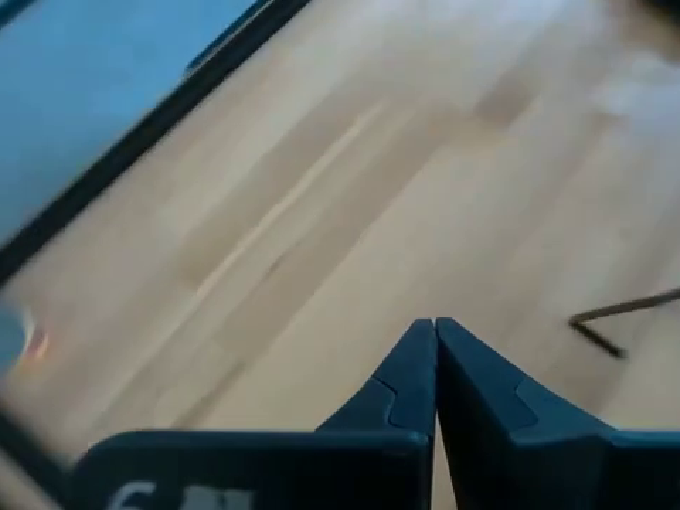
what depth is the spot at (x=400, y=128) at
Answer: 20.6 inches
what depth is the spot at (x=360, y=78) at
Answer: 21.3 inches
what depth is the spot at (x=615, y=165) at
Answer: 20.1 inches
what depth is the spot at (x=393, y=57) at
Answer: 21.6 inches
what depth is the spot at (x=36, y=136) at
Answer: 57.7 inches
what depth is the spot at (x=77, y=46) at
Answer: 60.7 inches
